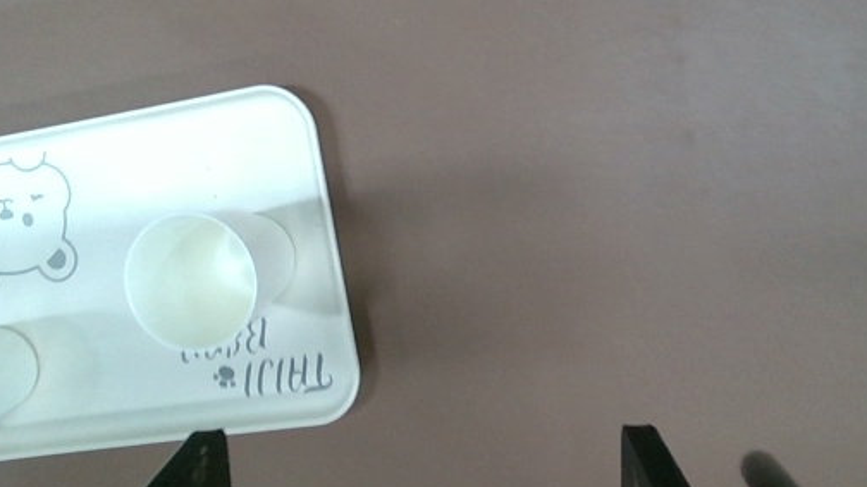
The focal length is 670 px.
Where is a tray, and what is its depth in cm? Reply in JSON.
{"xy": [300, 167], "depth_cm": 42.7}
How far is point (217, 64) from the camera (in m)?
0.433
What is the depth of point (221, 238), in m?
0.437
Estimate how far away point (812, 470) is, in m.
0.401
